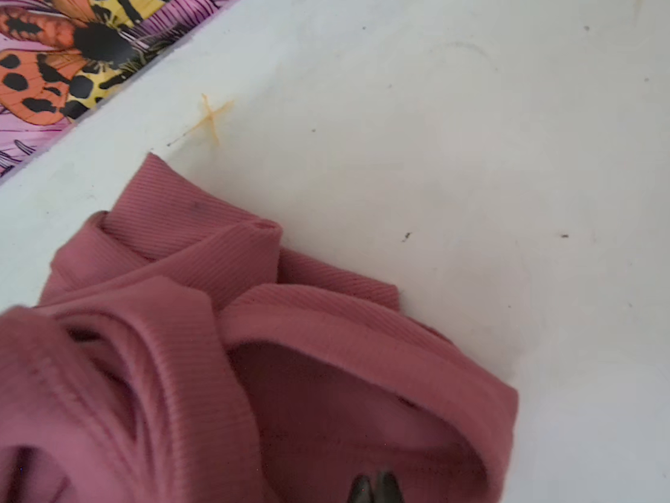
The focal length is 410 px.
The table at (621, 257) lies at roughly 12.7 cm from the camera.
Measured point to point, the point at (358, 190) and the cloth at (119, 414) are 11.4 cm apart.
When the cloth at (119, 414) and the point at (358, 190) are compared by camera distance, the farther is the point at (358, 190).
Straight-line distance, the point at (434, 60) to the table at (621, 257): 10.3 cm.
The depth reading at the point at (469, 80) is 16.2 cm.
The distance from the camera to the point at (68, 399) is 8.6 cm.
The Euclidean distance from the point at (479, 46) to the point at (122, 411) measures 16.8 cm.
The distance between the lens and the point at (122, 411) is 9.1 cm.
